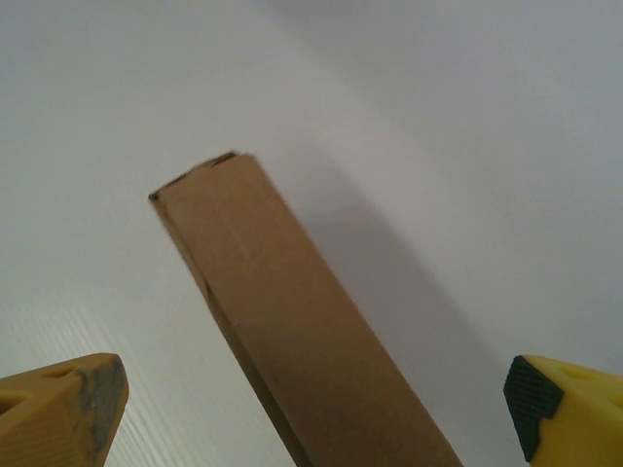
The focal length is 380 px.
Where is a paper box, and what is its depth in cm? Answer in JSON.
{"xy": [292, 320], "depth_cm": 12.7}
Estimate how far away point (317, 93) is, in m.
0.287
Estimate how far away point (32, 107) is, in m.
0.285
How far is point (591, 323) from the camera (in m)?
0.232
